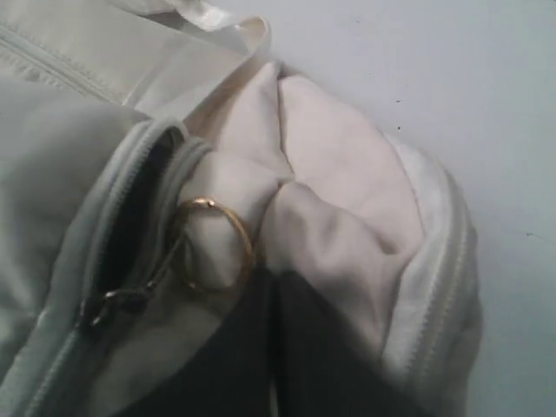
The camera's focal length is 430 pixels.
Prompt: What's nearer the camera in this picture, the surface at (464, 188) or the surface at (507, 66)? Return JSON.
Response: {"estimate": "surface at (464, 188)"}

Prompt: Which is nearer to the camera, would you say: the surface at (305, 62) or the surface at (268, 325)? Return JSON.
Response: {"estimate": "surface at (268, 325)"}

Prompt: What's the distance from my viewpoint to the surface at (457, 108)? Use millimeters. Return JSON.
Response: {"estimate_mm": 324}

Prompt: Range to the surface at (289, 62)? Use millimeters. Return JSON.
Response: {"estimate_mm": 314}

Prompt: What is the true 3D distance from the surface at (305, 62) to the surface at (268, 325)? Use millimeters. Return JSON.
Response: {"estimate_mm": 259}

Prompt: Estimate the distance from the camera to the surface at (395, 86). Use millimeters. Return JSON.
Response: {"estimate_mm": 323}

